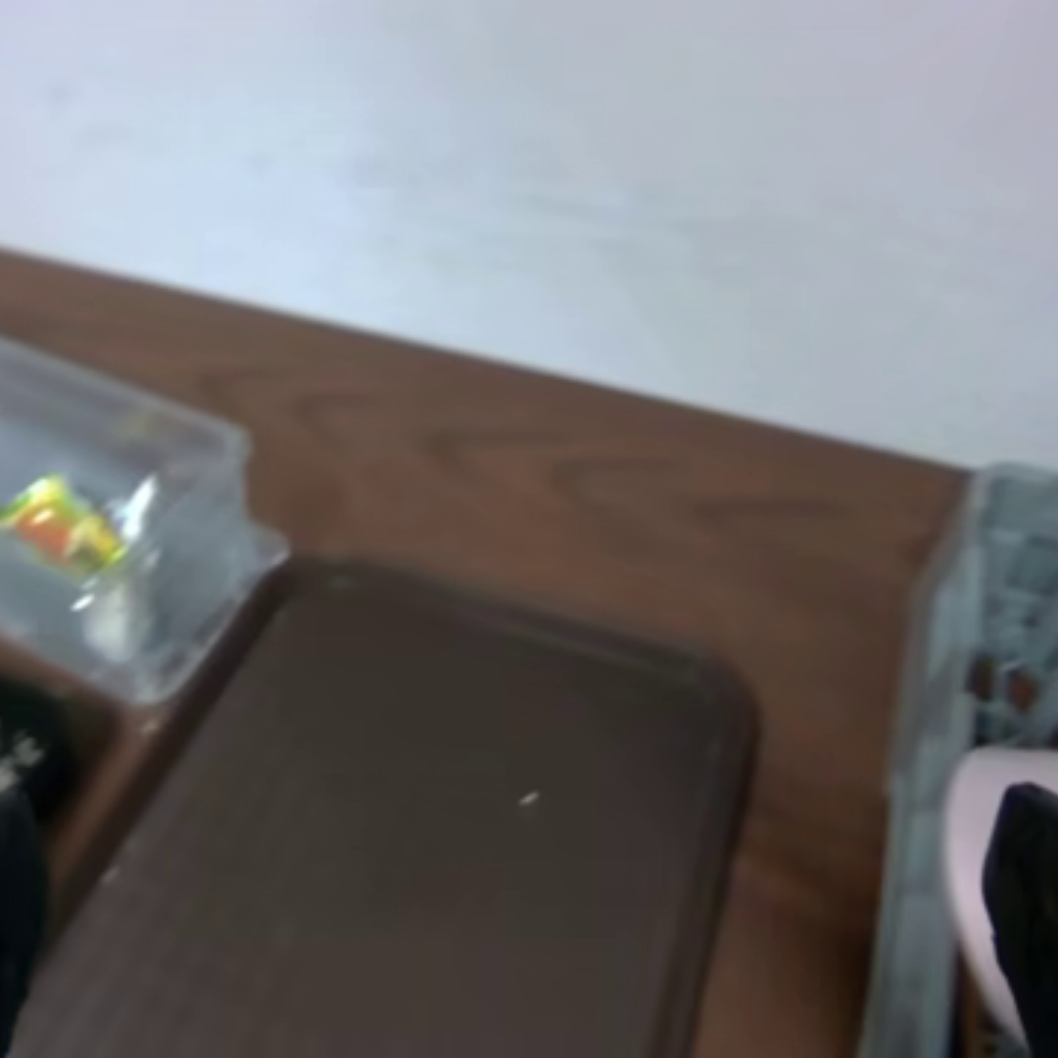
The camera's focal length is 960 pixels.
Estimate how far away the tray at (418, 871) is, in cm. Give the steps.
Actual size ≈ 28.5 cm
Edge pixels: (153, 802), (710, 925)
Size in the image = √((710 - 153)² + (925 - 802)²) = 570 px
Distance from the camera = focal length × actual size / size in the image = 960 × 28.5 / 570 = 48.0 cm
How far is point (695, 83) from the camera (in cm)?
55.0
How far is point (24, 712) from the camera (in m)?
0.522
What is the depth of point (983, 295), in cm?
56.7
